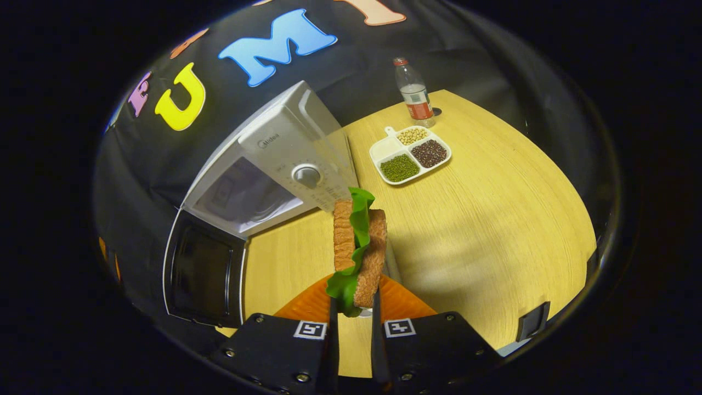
The camera is separated from the spot at (x=365, y=130) by 484mm.
The distance separating the spot at (x=258, y=198) and the spot at (x=210, y=233) is roughly 198mm.
From the viewpoint of this photo, the spot at (x=299, y=322) is 65mm away.
Measured from the camera, the spot at (x=210, y=233) sits behind the spot at (x=424, y=274) by 142mm.
In camera coordinates, the spot at (x=258, y=198) has a depth of 426mm.
The spot at (x=434, y=103) lies at a distance from the spot at (x=250, y=260) of about 782mm.
The spot at (x=434, y=103) is at a depth of 413mm.
